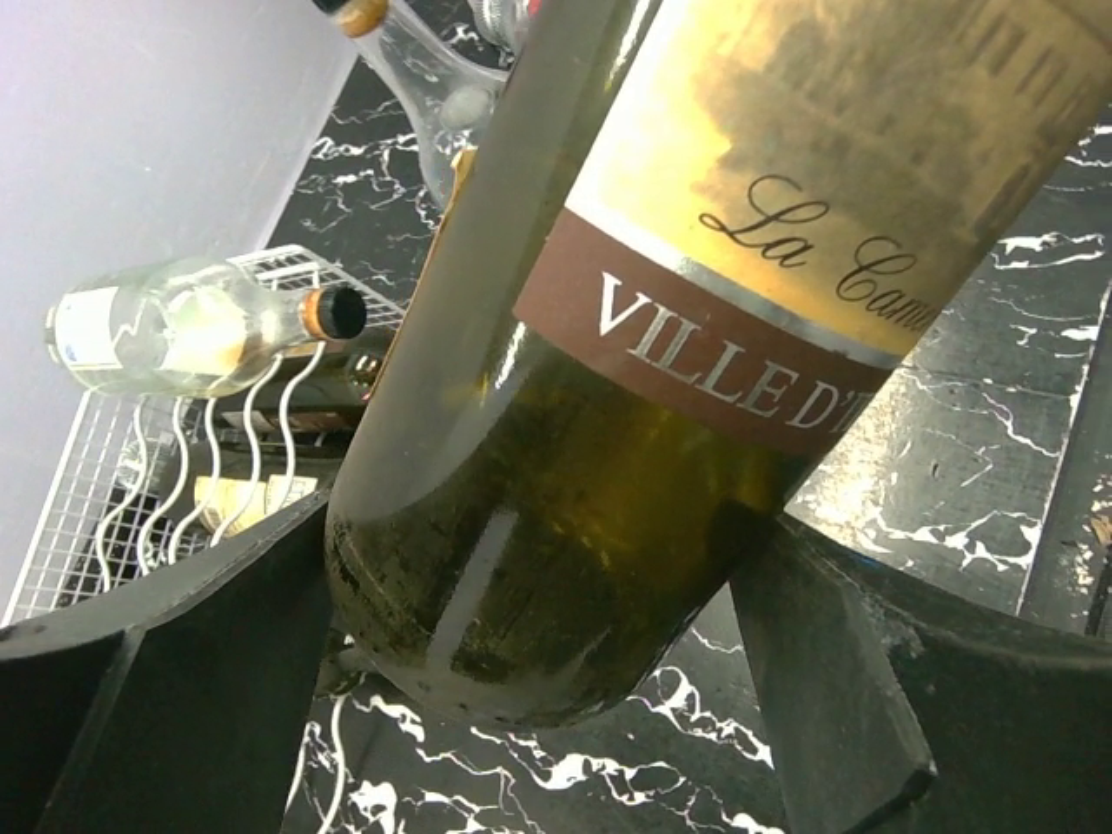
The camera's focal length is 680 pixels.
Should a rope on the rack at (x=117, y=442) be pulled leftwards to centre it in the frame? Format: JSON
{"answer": "no"}
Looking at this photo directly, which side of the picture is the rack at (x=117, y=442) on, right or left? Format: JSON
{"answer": "left"}
